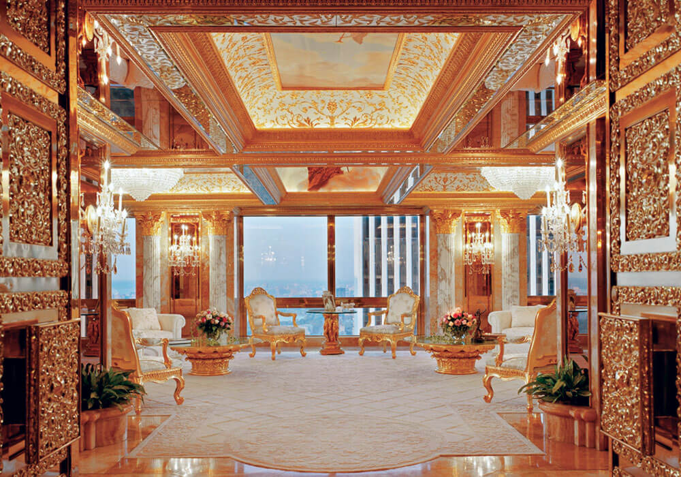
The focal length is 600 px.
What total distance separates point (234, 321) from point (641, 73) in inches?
436

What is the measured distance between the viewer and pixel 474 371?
938 centimetres

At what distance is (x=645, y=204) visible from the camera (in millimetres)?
2643

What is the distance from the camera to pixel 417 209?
13211 millimetres

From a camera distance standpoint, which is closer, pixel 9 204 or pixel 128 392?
pixel 9 204

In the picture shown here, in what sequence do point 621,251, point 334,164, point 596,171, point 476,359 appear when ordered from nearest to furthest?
point 621,251, point 596,171, point 334,164, point 476,359

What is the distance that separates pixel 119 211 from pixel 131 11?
2748mm

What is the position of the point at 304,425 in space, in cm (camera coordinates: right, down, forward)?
(-37, 188, 600)

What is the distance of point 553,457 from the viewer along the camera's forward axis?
192 inches

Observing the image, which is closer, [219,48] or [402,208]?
[219,48]

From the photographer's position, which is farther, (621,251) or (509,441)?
(509,441)

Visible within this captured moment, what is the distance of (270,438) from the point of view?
553 centimetres

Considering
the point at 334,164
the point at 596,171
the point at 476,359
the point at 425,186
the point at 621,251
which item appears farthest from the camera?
the point at 425,186

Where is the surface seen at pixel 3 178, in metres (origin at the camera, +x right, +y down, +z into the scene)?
(-1.30, -0.23, 2.31)

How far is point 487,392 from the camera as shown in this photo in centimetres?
771

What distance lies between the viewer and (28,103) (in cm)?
253

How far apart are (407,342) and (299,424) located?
22.8 feet

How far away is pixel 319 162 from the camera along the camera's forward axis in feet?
25.6

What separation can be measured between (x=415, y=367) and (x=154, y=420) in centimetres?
495

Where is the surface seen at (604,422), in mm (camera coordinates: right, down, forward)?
(1292, 898, 2920)

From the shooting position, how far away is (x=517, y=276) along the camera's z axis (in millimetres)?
12758

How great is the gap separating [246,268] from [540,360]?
26.6ft

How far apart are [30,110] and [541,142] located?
197 inches
